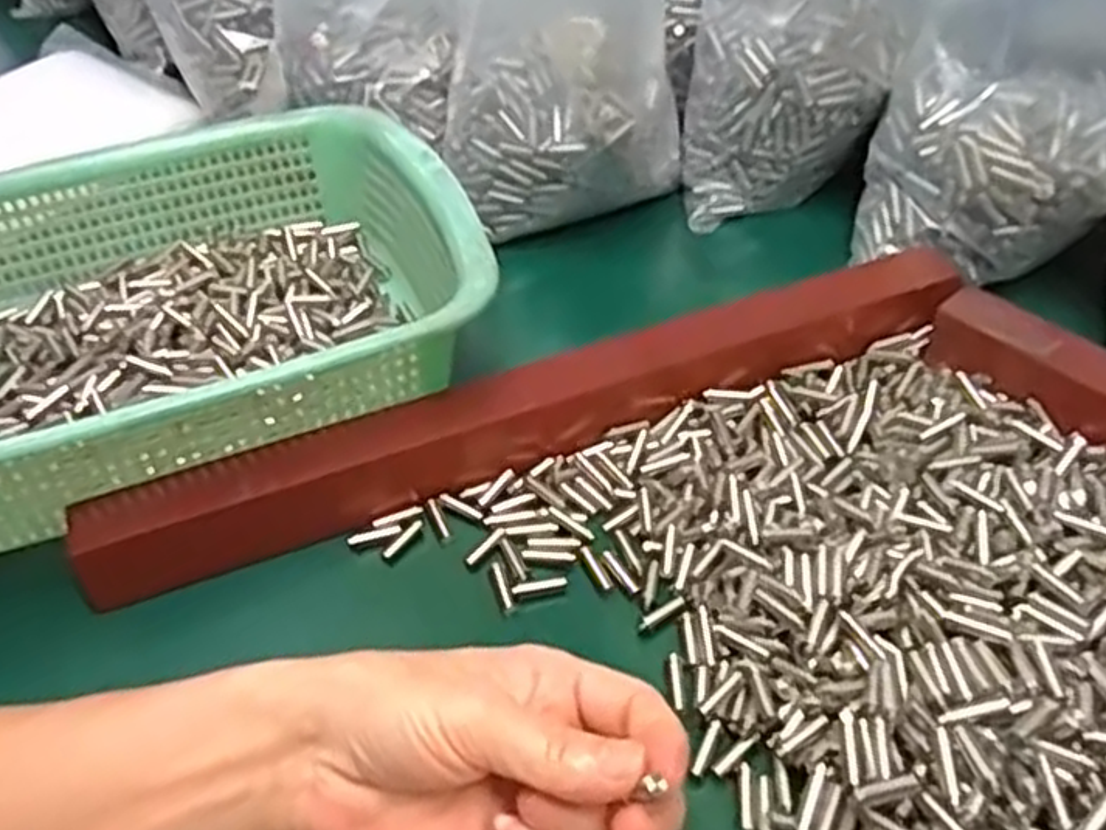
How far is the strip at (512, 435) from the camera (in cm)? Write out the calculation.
Opposite edges: (68, 565), (962, 283)
True size ~ 41.1 cm
Size in the image = sqrt((962 - 68)**2 + (565 - 283)**2) = 937 px
Focal length ~ 980 px
Distance = focal length * true size / size in the image = 980 * 41.1 / 937 = 43.0 cm
